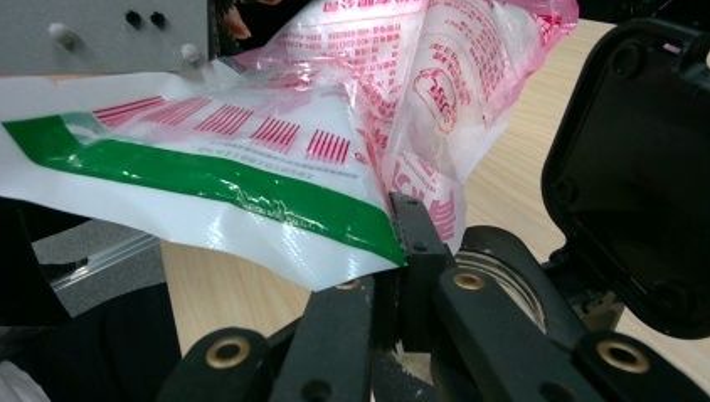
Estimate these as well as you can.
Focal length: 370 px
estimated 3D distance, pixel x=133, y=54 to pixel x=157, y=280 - 122.5 centimetres.
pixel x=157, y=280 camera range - 116.5 centimetres.
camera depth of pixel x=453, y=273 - 7.3 centimetres.
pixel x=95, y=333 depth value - 35.0 centimetres.
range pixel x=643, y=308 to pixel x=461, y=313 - 8.4 centimetres.
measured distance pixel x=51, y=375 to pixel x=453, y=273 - 41.5 centimetres.
